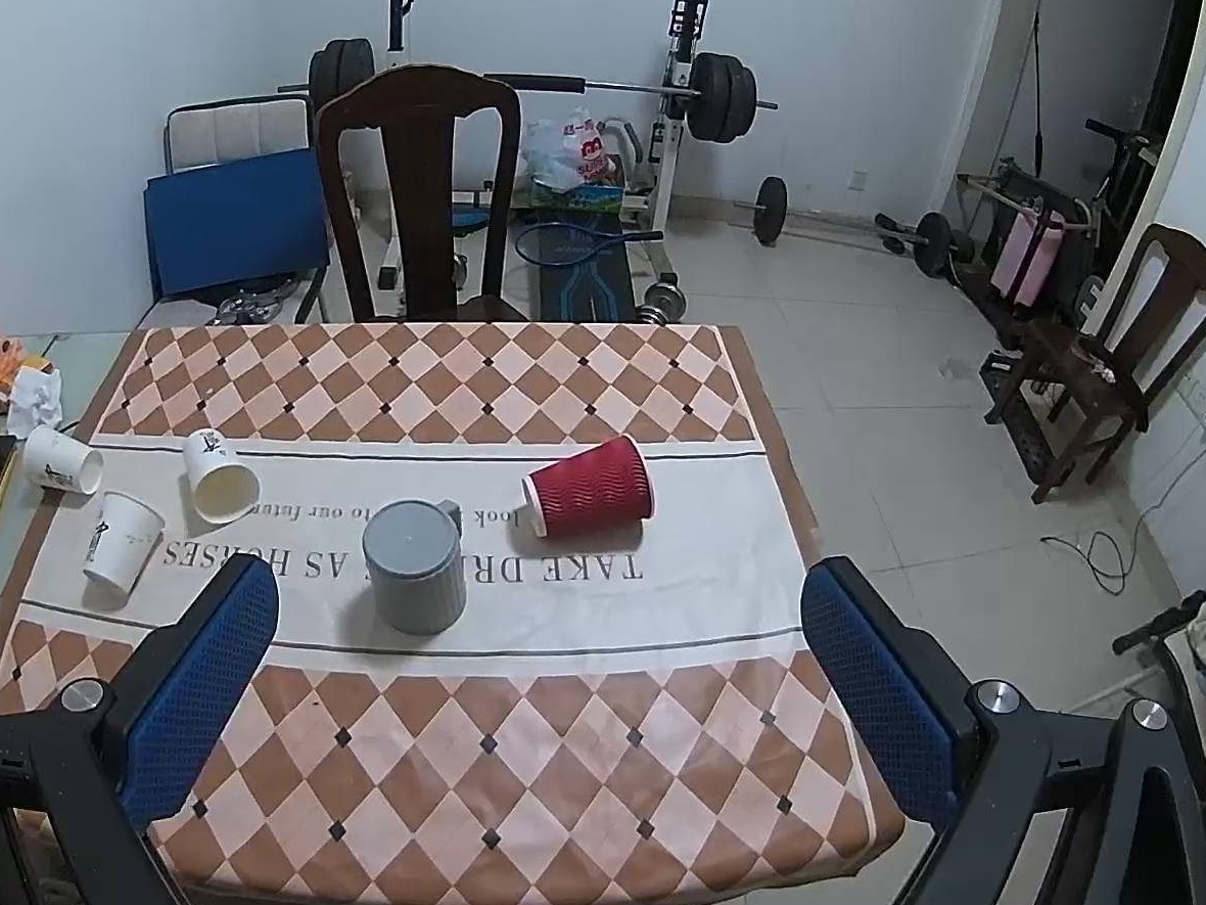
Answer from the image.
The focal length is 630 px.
1. To tow the grey mug near column 409, row 541 toward the nearer side edge of the picture, do you pull it right? Answer in JSON.
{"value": "no"}
2. To push the grey mug near column 409, row 541 aside, should the gripper travel along the left or right part of the frame? Answer in JSON.
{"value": "left"}
